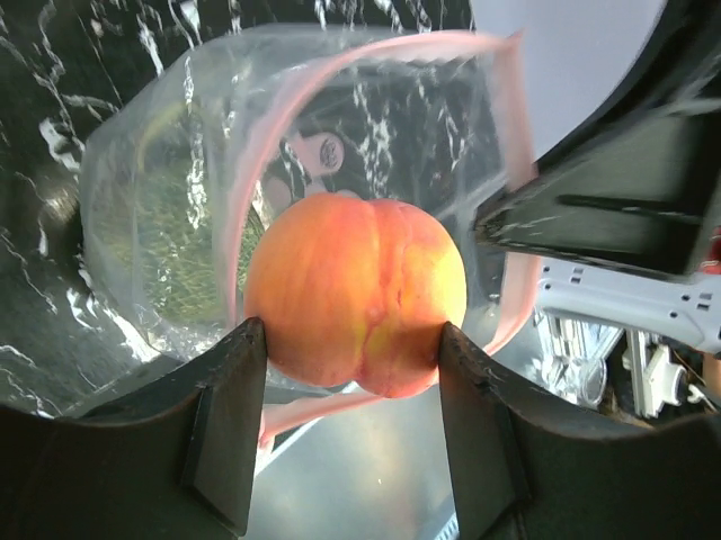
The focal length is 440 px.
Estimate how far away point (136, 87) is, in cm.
35.8
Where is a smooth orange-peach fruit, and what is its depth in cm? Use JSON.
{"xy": [356, 281], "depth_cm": 12.8}
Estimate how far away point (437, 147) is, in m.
0.60
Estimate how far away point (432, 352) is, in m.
0.14
